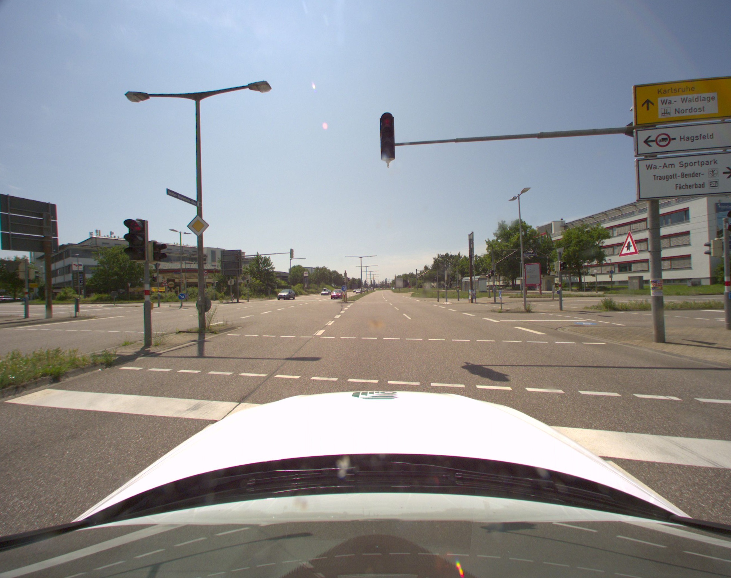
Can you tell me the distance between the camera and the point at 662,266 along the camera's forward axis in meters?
40.7

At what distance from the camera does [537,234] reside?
2369 inches

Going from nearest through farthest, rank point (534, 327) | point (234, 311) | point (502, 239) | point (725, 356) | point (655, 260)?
point (725, 356) < point (534, 327) < point (234, 311) < point (655, 260) < point (502, 239)

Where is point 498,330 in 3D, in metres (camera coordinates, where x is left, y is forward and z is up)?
(-4.52, 9.70, -1.50)

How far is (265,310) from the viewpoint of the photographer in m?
20.5

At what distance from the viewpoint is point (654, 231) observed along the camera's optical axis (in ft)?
136

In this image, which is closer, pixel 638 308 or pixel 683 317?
pixel 683 317

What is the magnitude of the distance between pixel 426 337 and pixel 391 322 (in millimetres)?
3885

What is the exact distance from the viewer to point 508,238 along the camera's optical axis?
60.9m

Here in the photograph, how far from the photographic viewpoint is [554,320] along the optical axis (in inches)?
467

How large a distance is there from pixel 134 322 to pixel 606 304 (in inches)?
1004

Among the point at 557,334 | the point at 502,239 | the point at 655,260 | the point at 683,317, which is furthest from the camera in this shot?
the point at 502,239

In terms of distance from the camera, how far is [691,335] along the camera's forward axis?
25.6 ft

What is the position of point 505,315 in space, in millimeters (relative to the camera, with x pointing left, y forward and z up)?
(-7065, 14312, -1467)

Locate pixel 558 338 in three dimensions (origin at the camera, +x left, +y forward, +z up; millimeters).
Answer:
(-5458, 7949, -1478)

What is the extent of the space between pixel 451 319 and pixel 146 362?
36.7 ft

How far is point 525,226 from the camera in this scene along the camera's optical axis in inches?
2261

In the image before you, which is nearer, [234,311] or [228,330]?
[228,330]

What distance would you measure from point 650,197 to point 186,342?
13390 mm

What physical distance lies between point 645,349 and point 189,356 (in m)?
10.8

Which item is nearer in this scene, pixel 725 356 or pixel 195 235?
pixel 725 356

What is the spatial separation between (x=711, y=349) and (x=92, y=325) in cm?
2158

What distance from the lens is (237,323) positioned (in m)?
12.6
